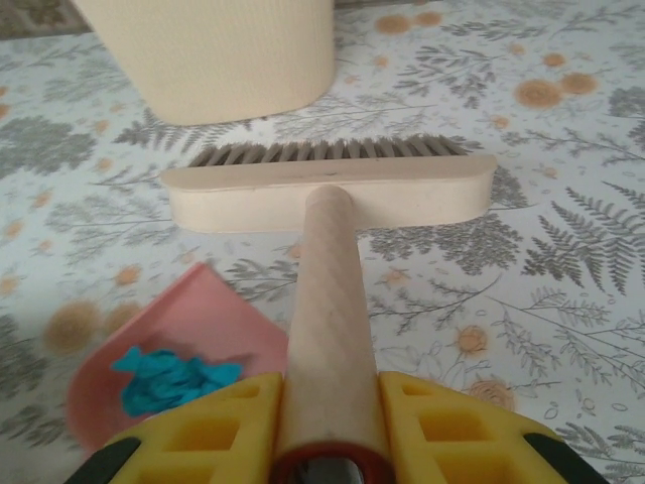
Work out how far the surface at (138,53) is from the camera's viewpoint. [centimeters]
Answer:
It's roughly 31.8 centimeters from the lens.
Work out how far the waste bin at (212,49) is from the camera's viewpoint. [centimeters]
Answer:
It's roughly 31.2 centimeters from the lens.
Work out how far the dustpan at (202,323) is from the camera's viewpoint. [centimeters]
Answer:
It's roughly 28.5 centimeters from the lens.
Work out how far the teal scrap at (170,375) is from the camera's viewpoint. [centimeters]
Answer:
It's roughly 25.1 centimeters from the lens.
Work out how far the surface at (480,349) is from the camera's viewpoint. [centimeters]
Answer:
It's roughly 25.6 centimeters from the lens.
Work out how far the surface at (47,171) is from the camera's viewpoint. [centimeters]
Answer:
It's roughly 38.1 centimeters from the lens.
